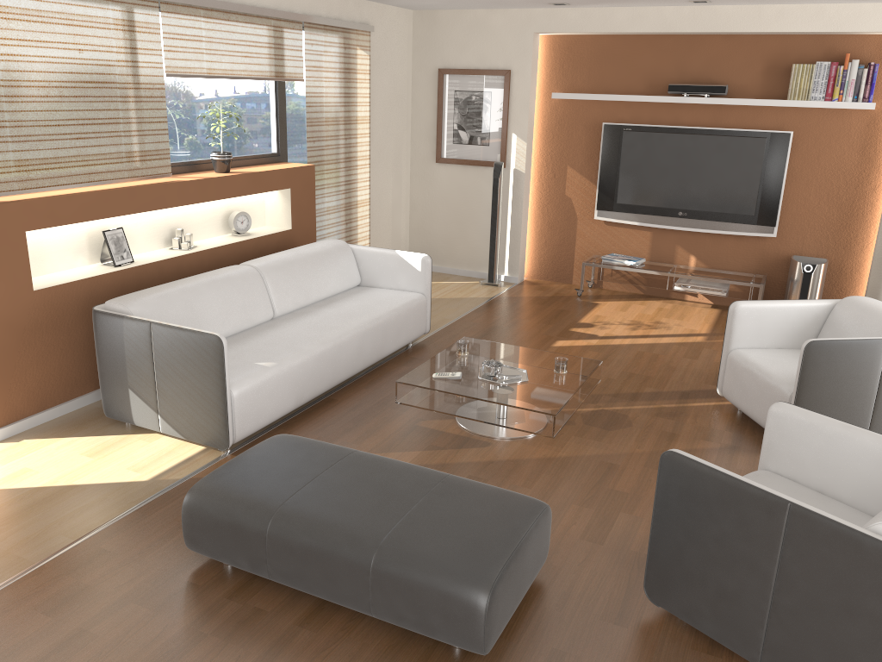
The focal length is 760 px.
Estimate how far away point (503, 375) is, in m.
4.239
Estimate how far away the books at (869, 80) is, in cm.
597.4
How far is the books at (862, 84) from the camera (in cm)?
599.5
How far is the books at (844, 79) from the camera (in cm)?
603.6
